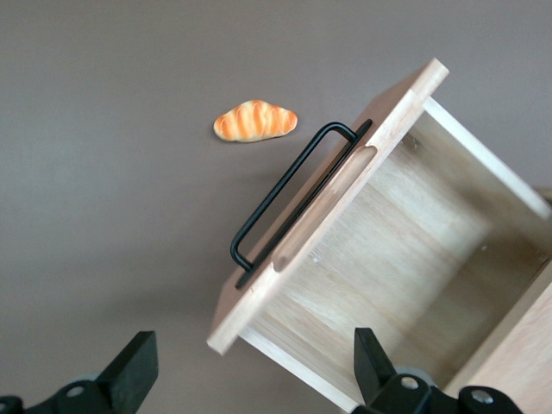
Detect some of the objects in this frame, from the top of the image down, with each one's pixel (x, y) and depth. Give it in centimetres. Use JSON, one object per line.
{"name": "croissant", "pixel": [252, 121], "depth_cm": 52.3}
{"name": "wooden drawer", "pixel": [422, 238], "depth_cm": 40.5}

